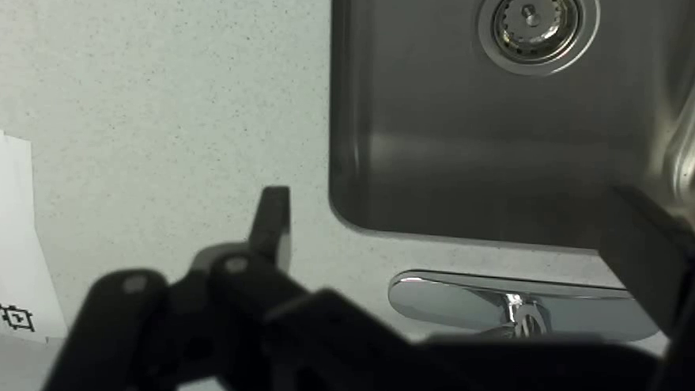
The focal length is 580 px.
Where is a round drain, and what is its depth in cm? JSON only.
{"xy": [538, 20], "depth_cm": 58.9}
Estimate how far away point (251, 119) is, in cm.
49.3
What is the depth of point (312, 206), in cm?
53.3
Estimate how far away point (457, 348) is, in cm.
9.6
